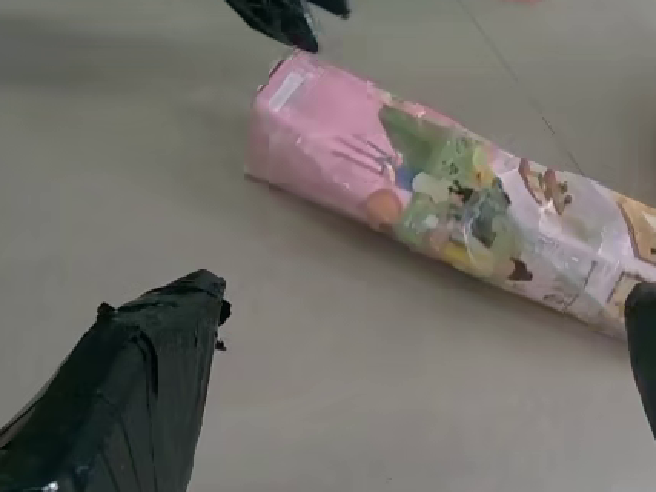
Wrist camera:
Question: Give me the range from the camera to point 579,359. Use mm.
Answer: 283 millimetres

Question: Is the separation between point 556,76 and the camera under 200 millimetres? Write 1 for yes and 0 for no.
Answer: 0

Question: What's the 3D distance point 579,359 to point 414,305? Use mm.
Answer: 84 millimetres

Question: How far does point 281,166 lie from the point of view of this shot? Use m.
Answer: 0.305 metres

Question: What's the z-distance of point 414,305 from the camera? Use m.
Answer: 0.288 metres

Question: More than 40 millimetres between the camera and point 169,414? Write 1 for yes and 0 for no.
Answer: 1

